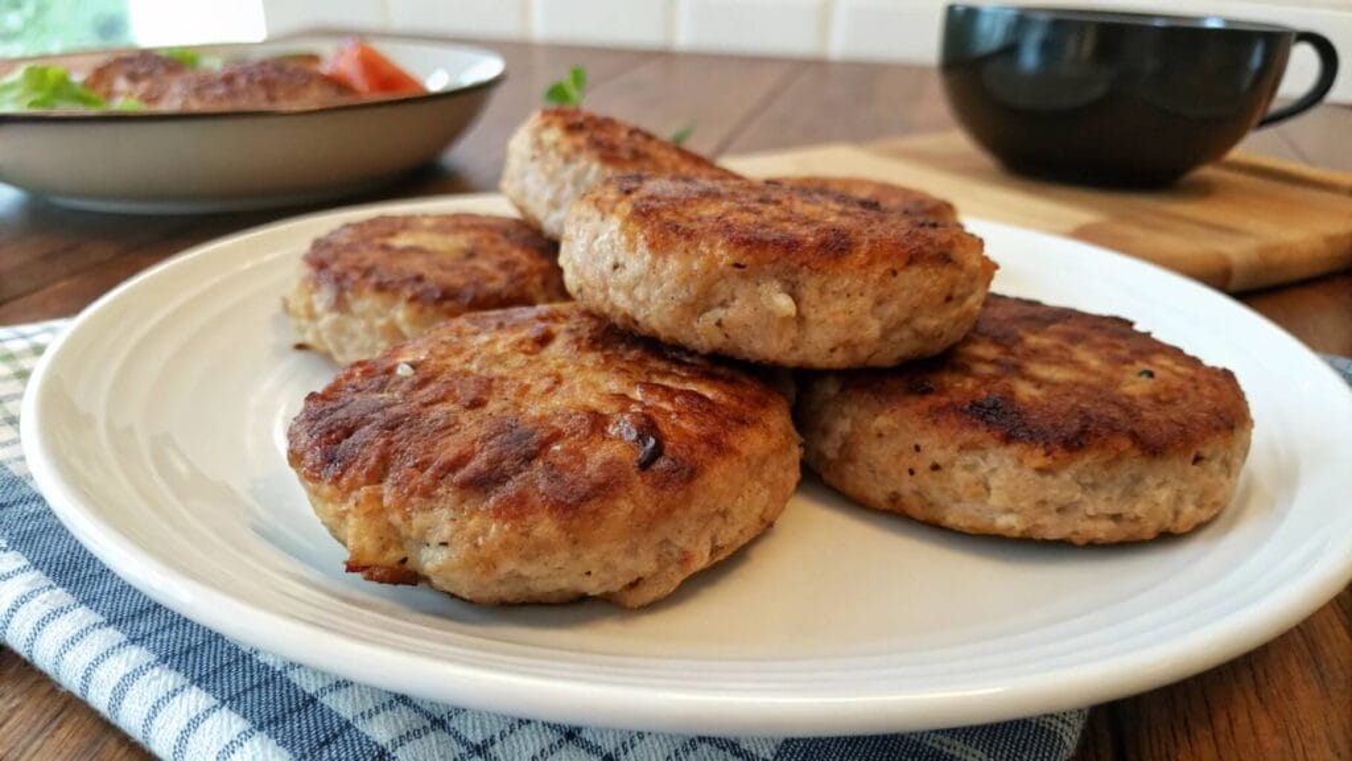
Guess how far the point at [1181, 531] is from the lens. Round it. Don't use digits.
twenty-two centimetres
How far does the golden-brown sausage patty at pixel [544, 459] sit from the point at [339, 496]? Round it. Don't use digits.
three centimetres
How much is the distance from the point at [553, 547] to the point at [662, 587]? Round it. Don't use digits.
two centimetres
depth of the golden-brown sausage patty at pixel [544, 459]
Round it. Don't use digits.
twenty-one centimetres
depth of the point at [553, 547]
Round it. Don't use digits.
twenty centimetres
